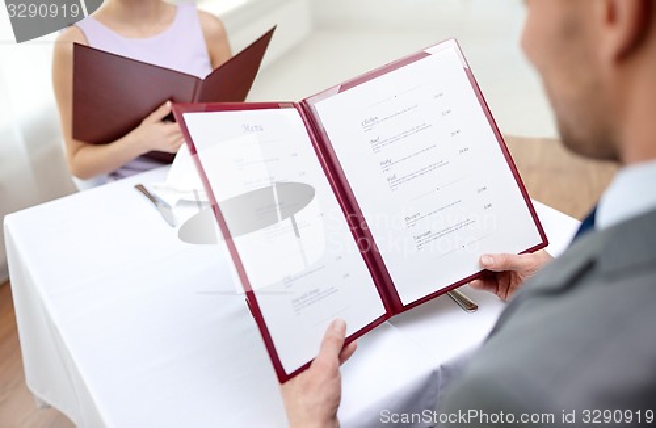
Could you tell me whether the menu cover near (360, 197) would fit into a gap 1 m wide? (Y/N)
Y.
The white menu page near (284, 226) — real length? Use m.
0.32 m.
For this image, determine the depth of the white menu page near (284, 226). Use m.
1.26 m.
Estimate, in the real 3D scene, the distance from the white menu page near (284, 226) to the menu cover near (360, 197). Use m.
0.13 m.
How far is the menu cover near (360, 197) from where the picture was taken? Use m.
1.34 m.
